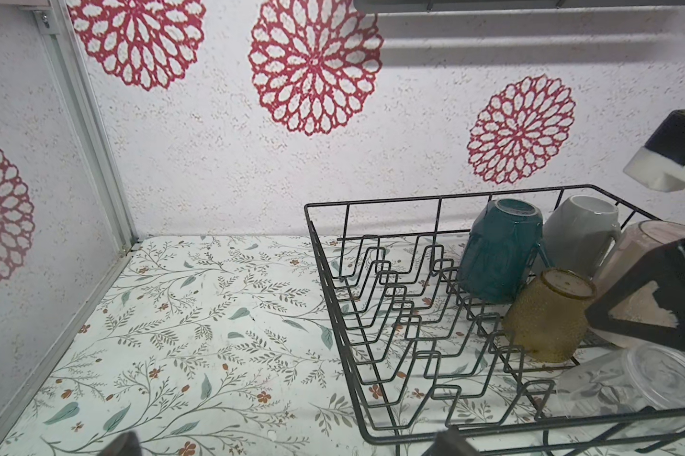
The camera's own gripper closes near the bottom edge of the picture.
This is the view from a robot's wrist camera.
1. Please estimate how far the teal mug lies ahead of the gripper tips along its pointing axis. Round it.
12 inches.
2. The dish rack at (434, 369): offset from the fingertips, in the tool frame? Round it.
Right 6 inches; down 7 inches; forward 9 inches.
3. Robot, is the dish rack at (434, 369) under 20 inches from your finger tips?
Yes.
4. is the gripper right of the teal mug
No.
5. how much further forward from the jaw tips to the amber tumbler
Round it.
9 inches.
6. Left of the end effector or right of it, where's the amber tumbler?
Right.
